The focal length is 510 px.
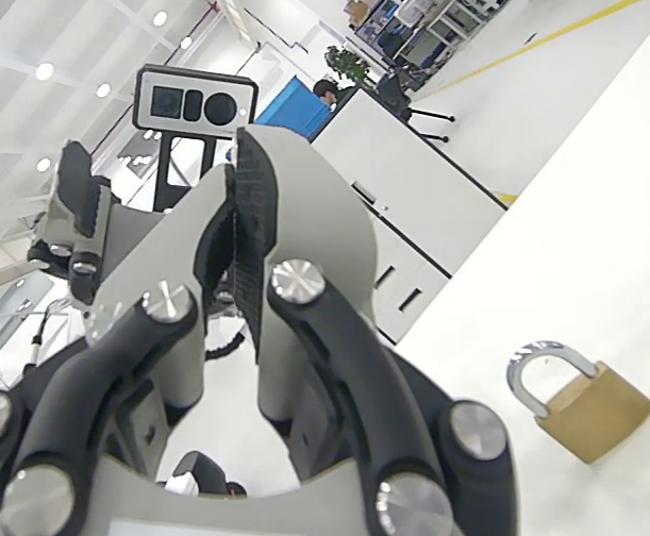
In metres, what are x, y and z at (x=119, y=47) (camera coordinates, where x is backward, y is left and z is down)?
(-5.818, 2.542, -2.813)

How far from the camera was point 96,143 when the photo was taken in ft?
21.490

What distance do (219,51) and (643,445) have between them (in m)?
7.347

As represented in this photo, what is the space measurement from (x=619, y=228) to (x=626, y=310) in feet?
0.258

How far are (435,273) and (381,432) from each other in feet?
6.863

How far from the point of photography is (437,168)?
2.103 metres

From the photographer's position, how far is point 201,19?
262.29 inches

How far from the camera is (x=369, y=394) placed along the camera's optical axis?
3.18 inches

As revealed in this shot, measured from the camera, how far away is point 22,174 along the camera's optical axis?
5909mm

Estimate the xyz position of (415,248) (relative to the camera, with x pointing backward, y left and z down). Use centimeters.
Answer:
(-212.2, -35.2, -9.0)

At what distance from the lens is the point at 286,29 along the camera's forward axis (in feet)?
21.704

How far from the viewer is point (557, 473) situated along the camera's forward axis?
12.27 inches

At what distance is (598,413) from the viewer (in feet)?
0.944

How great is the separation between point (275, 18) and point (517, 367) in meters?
7.248

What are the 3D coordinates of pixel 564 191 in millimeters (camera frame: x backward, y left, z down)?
(-495, -210, -70)

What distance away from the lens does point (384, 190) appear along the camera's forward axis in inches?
82.65
